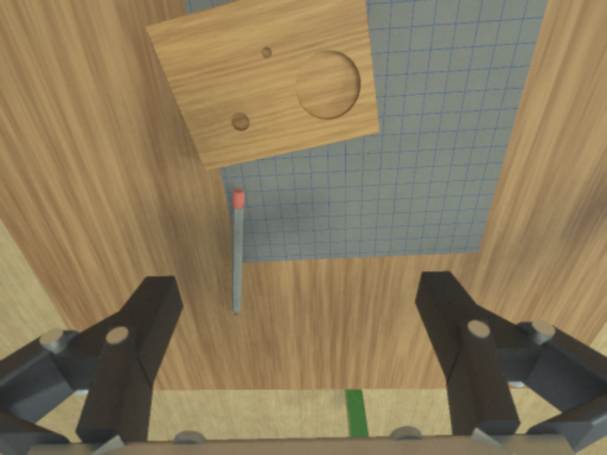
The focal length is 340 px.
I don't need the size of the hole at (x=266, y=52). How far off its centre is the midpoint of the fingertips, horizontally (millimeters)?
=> 55
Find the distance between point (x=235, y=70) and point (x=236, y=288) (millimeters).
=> 183
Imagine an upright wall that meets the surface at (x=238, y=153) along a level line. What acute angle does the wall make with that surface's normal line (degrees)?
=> 0
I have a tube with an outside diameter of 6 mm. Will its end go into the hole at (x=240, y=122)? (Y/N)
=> Y.
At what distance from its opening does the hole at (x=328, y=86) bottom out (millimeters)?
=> 6
